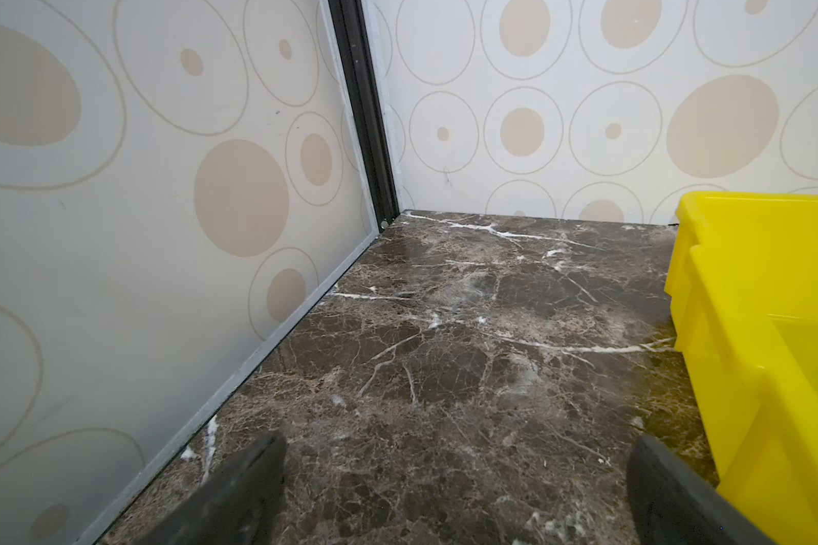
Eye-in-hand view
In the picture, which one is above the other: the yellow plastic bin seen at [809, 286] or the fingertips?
the yellow plastic bin seen at [809, 286]

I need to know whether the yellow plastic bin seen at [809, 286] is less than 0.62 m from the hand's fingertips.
yes

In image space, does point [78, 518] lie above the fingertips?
no

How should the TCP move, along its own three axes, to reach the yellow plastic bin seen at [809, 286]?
right by 0.268 m; down by 0.044 m; forward by 0.157 m

